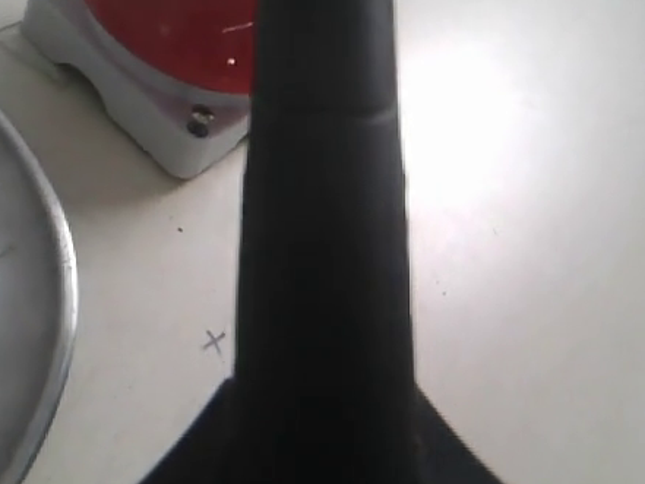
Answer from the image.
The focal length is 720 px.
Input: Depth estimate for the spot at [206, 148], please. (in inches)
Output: Approx. 10.0 inches
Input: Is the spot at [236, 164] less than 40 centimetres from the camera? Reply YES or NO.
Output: YES
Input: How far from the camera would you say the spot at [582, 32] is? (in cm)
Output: Approx. 53.3 centimetres
